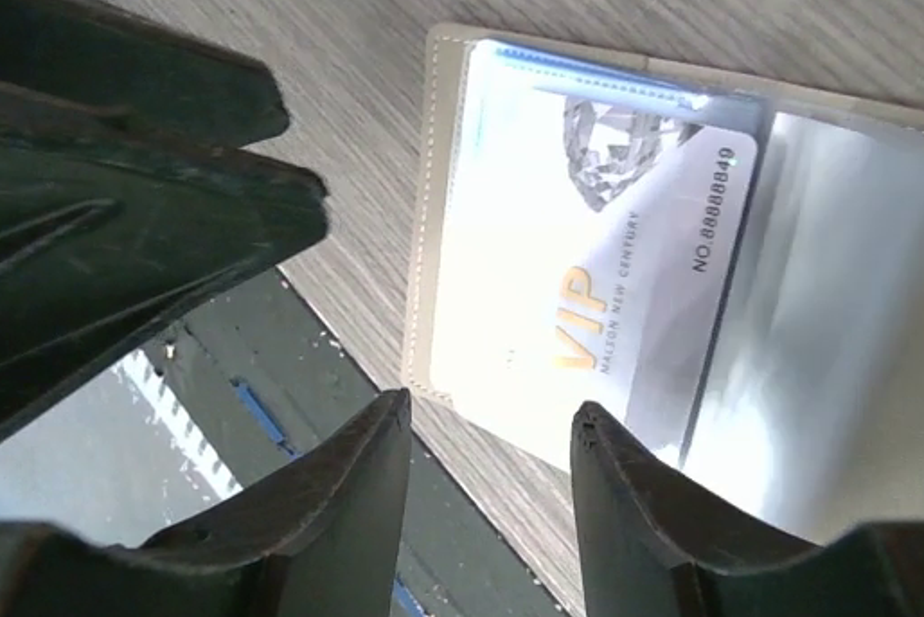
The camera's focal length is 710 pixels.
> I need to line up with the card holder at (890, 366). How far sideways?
3.2 inches right, roughly.
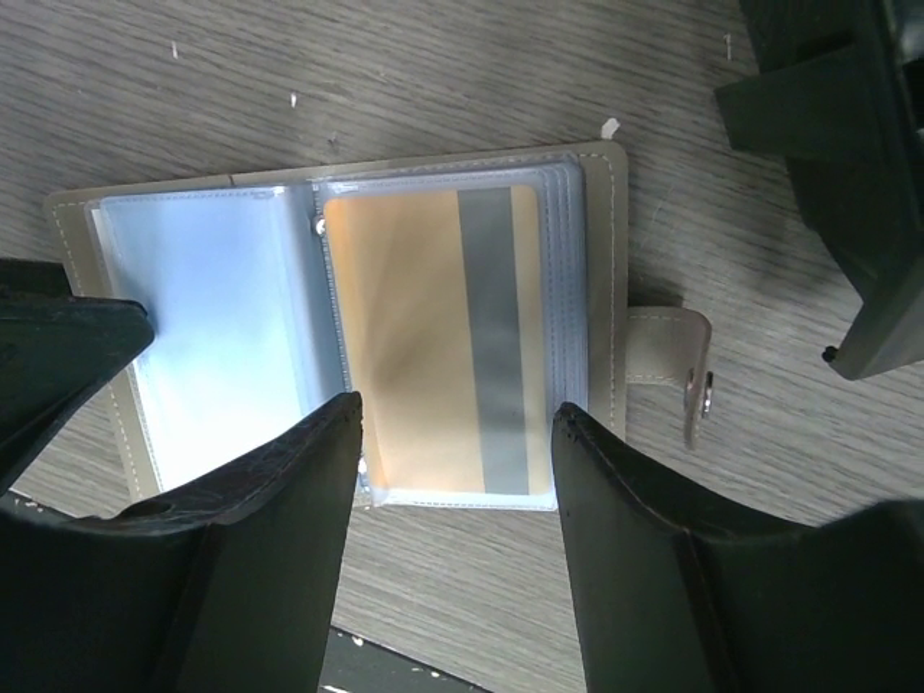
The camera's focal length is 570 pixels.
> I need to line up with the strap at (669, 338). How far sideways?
2.2 inches right, roughly.
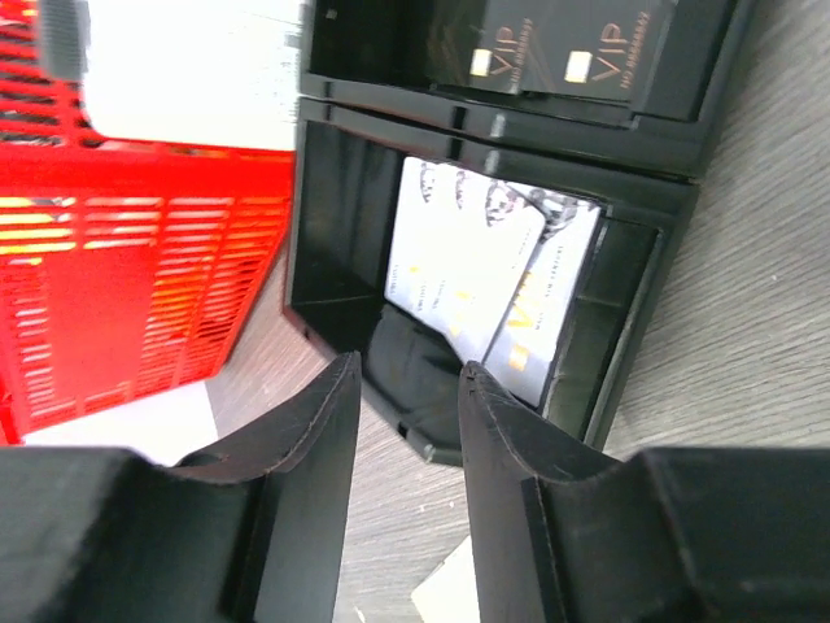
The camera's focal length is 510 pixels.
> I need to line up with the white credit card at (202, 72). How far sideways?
3.7 inches left, roughly.
